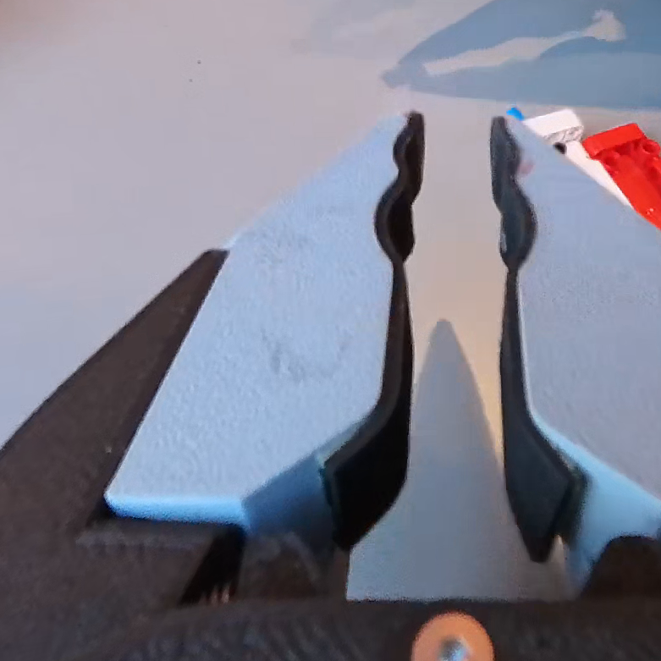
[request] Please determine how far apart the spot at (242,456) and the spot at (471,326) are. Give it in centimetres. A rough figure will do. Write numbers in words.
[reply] Thirteen centimetres
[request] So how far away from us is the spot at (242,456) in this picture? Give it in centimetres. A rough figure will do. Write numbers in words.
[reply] Eight centimetres
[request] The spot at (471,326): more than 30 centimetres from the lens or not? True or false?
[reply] False
